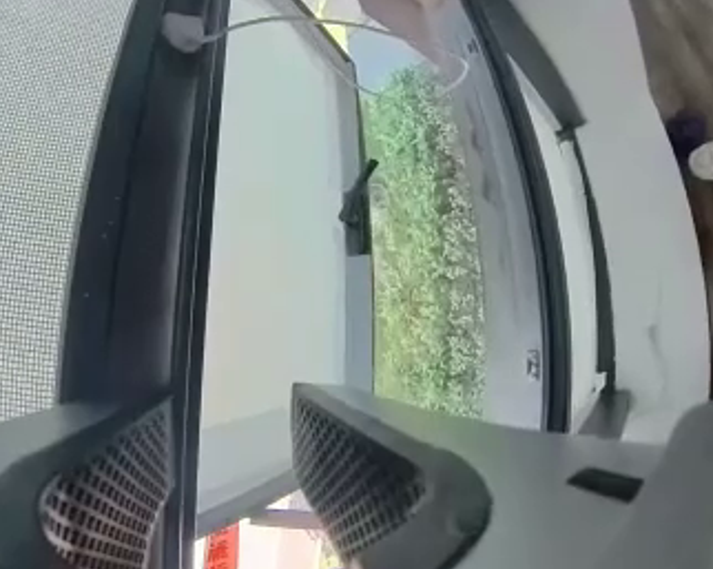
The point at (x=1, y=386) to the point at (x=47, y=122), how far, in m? 0.213 meters
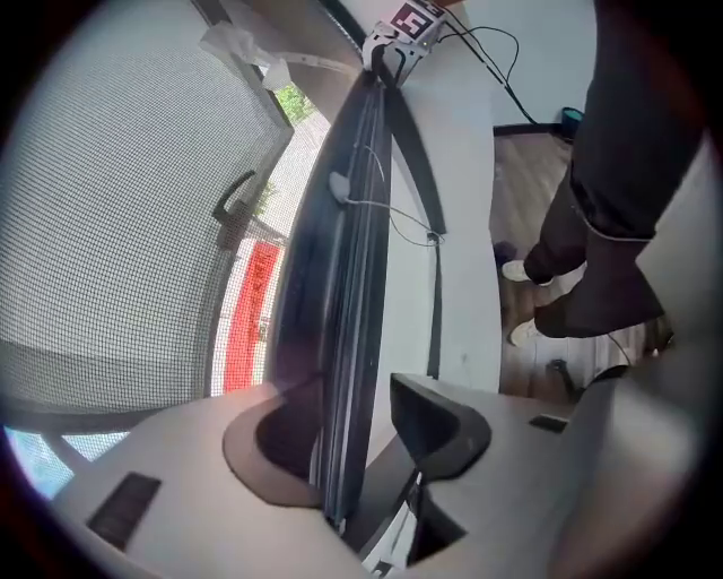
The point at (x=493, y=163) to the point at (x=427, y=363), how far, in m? 0.938 meters
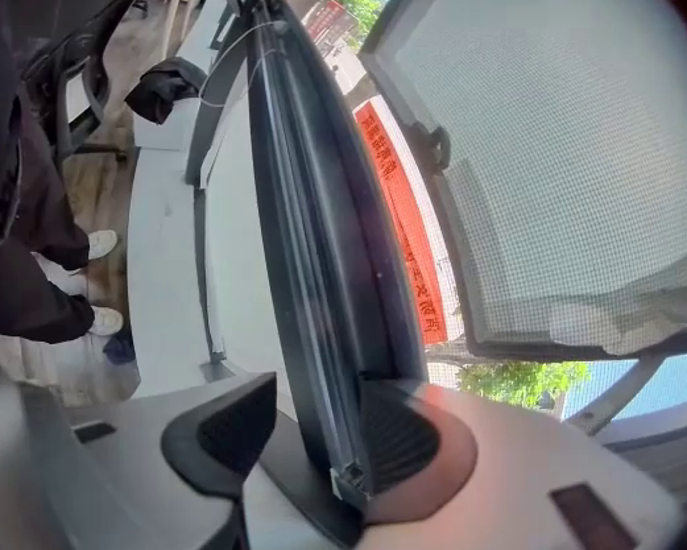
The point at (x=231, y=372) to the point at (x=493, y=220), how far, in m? 0.787 meters
